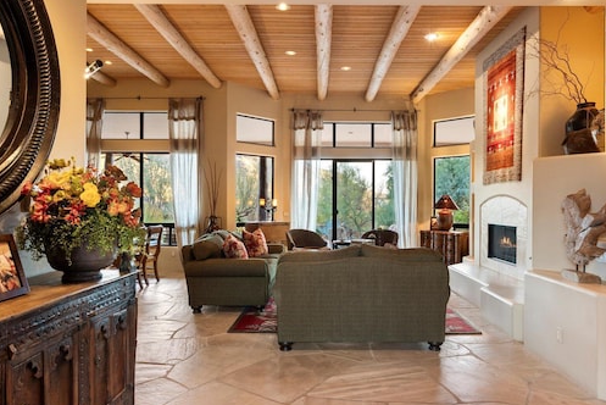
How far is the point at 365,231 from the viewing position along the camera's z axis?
9542 mm

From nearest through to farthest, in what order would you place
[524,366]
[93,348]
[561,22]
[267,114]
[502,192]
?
[93,348] → [524,366] → [561,22] → [502,192] → [267,114]

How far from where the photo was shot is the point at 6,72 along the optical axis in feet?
6.49

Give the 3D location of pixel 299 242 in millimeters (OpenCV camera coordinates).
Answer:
(-61, 765, 7982)

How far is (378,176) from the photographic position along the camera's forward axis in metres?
9.50

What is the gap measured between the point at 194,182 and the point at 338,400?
20.2 feet

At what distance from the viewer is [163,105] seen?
27.7 ft

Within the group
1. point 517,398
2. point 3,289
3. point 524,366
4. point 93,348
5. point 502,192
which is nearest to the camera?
point 3,289

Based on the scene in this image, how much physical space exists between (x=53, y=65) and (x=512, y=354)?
4.01 m

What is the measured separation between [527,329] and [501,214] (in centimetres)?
231

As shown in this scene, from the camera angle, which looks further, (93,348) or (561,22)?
(561,22)

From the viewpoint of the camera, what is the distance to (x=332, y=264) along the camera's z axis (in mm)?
3719

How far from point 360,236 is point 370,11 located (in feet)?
17.7

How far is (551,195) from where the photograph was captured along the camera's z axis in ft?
13.2

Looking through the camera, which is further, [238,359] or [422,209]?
[422,209]

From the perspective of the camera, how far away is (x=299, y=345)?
154 inches

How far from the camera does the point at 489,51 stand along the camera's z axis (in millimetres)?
6136

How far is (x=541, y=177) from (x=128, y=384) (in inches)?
157

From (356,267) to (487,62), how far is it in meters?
4.32

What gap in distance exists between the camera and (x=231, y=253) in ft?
17.5

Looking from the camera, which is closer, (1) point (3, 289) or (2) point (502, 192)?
(1) point (3, 289)

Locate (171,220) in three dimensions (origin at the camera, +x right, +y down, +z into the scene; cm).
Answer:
(-261, 36, 842)

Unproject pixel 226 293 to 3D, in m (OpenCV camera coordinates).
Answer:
(-0.93, 1.11, 5.09)
